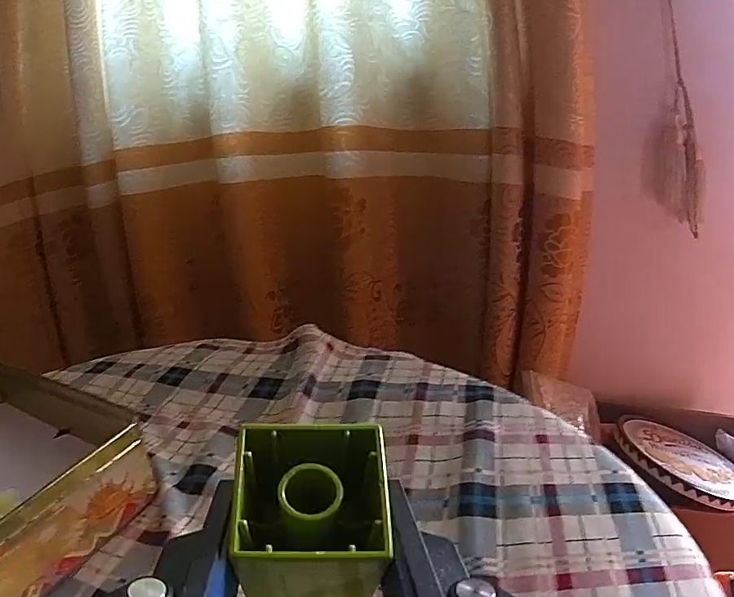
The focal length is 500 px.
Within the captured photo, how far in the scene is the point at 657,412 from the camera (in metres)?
0.747

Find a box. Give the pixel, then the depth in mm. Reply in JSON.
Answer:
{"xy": [684, 465], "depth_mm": 572}

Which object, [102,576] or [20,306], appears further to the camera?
[20,306]

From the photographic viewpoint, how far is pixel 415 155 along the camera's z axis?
638mm

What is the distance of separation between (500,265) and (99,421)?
468 millimetres

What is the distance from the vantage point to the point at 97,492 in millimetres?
208

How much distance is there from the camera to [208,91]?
60.3 cm

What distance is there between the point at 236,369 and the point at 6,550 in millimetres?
245

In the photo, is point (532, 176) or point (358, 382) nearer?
point (358, 382)

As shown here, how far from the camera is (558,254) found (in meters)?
0.562

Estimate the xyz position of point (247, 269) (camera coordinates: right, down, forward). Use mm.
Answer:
(-157, -39, 652)

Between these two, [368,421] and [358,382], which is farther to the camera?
[358,382]

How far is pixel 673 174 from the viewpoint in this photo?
2.124 feet

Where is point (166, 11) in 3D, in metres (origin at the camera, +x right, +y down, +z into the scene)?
(-0.260, -0.414, 0.580)

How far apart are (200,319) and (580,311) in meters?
0.583

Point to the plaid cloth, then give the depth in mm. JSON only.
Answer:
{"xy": [463, 481], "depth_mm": 253}

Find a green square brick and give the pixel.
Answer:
(310, 514)

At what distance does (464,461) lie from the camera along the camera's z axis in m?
0.268

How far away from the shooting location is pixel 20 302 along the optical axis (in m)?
0.665

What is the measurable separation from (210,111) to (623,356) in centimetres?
72.1
